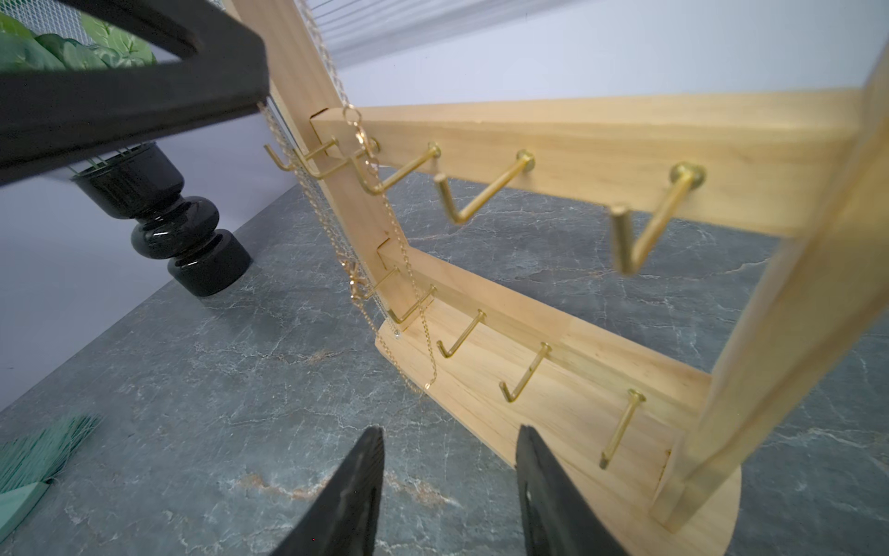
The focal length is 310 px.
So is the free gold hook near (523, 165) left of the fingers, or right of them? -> Right
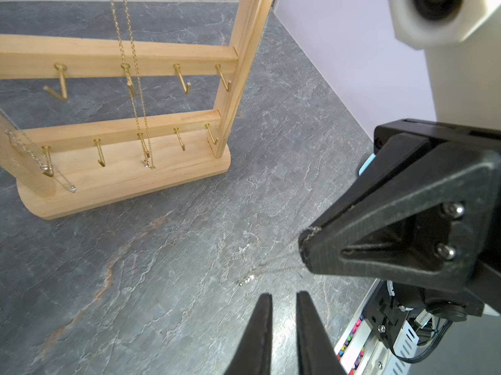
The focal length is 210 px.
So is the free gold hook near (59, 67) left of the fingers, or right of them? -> Left
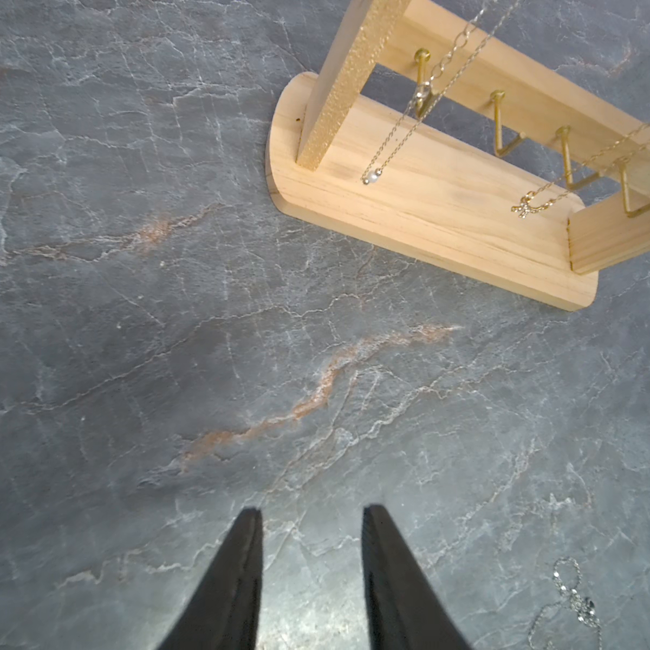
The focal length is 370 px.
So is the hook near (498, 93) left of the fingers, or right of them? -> Right
